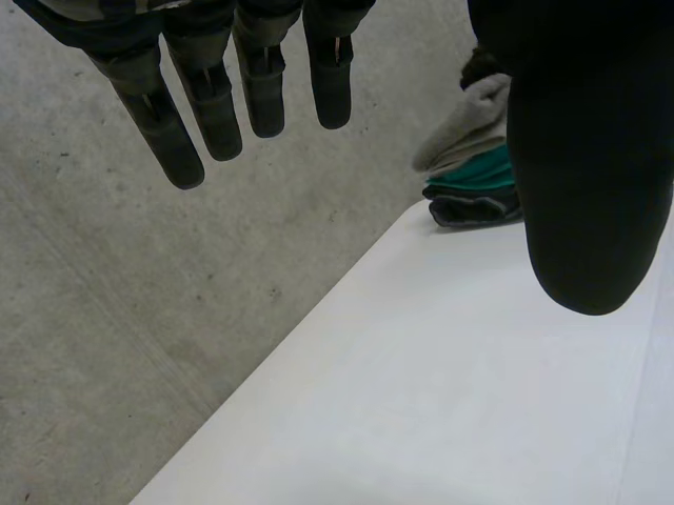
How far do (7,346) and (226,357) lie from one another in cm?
28.5

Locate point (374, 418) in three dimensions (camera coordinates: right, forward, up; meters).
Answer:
(0.036, 0.411, -0.162)

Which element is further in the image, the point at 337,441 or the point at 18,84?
the point at 18,84

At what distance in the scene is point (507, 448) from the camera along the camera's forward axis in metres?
0.30

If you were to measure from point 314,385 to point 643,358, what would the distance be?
1.166 feet

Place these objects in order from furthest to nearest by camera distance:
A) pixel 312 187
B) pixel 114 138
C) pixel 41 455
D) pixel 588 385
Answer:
pixel 312 187, pixel 114 138, pixel 41 455, pixel 588 385

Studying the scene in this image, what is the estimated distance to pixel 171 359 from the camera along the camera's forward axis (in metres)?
0.61

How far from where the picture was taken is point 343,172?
887mm

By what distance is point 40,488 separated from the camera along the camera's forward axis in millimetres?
498

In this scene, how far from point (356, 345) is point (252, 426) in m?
0.17

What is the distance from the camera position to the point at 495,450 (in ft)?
1.00

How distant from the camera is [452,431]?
13.46 inches

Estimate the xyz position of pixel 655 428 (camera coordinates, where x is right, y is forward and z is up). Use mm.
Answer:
(198, 256, -108)

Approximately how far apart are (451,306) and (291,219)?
1.260 feet

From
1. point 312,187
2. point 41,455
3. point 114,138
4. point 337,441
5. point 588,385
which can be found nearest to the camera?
point 588,385

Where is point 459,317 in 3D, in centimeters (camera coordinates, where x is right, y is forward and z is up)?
(14.0, 47.6, -7.1)

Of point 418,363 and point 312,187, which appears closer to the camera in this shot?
point 418,363

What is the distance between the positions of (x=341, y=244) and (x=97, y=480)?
1.815 feet

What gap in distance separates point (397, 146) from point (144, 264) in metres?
0.65

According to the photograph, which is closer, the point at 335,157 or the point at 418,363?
the point at 418,363

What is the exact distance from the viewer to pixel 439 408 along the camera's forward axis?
0.37 m

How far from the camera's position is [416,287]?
0.60 m

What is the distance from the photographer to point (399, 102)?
1.04m
